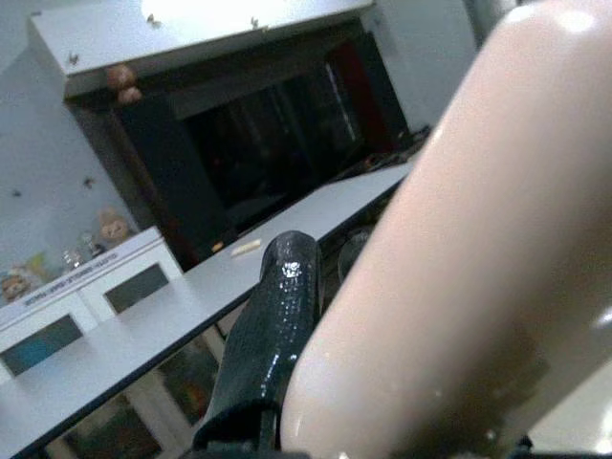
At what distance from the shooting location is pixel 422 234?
2.49 inches

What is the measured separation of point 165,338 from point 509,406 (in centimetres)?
94.9

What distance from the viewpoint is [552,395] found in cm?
6.7

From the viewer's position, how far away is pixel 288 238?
12.1cm

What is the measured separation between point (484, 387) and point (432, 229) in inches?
1.08

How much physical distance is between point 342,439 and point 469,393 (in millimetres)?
23

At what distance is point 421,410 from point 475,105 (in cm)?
5.1

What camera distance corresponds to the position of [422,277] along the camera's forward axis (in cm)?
6.2

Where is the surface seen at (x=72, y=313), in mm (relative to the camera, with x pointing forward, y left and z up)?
(1266, 767, -285)

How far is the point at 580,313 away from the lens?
5.9 centimetres

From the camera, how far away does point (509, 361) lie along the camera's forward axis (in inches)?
2.41

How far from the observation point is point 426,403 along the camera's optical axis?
65 millimetres

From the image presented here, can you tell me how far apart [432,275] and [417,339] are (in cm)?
1.1

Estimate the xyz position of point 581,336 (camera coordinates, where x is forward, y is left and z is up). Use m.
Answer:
(0.061, -0.043, -0.017)

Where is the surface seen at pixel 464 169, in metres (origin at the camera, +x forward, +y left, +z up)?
(0.060, -0.025, 0.009)

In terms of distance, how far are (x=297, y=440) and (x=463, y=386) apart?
30 mm

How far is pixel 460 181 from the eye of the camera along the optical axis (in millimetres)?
61

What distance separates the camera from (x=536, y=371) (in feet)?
0.21
